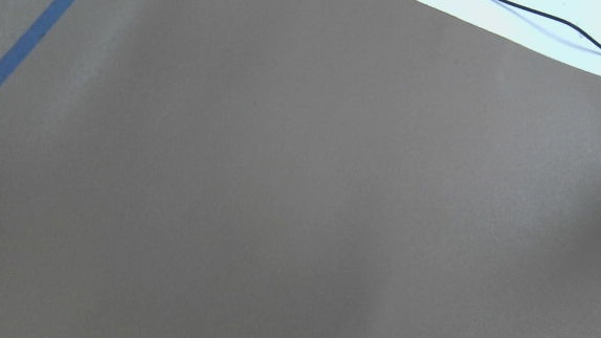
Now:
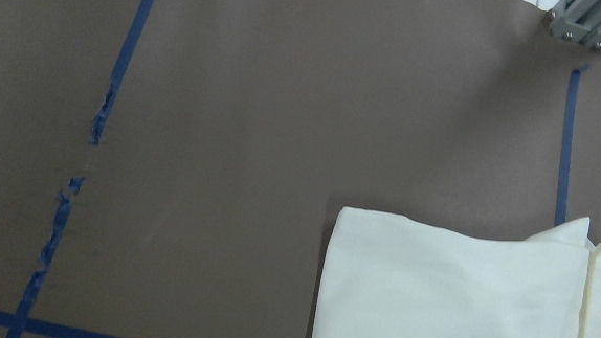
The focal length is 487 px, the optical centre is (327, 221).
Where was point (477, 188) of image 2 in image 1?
out of view
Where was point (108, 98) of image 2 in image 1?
out of view
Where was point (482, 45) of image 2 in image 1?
[586, 156]
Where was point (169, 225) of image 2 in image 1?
out of view
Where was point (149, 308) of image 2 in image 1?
out of view
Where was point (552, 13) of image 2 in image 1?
out of view
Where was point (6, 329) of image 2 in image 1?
out of view
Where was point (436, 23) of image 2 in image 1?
[512, 112]
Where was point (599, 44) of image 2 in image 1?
out of view
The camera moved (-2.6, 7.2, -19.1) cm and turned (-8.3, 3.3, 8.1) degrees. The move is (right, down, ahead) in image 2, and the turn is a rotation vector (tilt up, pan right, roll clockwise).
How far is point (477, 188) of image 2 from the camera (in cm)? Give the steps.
Match in image 1: out of view, so can't triangulate
Estimated depth ≈ 42.5 cm
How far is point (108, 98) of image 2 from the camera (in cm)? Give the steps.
Match in image 1: out of view, so can't triangulate
Estimated depth ≈ 39.1 cm
